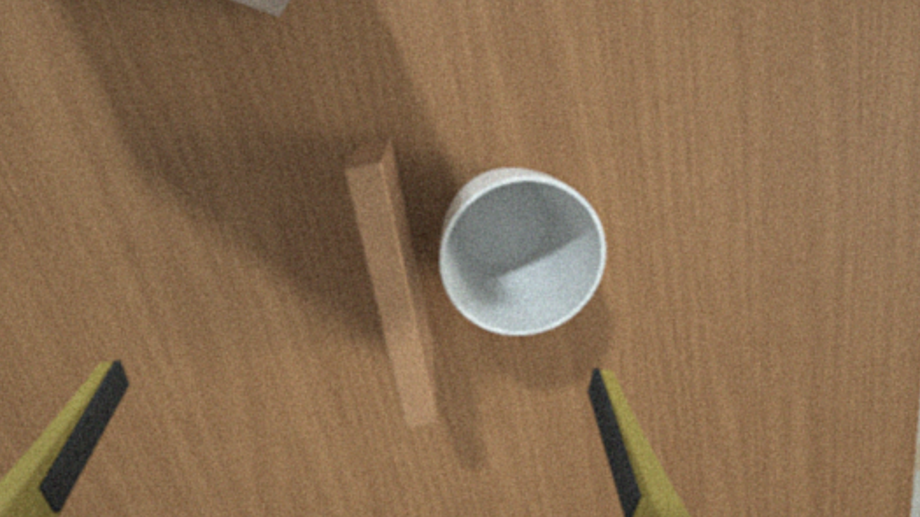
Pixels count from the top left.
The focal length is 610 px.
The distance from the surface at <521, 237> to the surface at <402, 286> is 3.7 inches.
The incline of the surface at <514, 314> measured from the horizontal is 86 deg.
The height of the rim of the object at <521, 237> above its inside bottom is 2.4 inches.
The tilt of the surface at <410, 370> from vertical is 90 deg.
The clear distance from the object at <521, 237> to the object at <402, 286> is 0.5 inches.
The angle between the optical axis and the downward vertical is 18 deg.
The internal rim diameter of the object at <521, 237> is 2.4 inches.
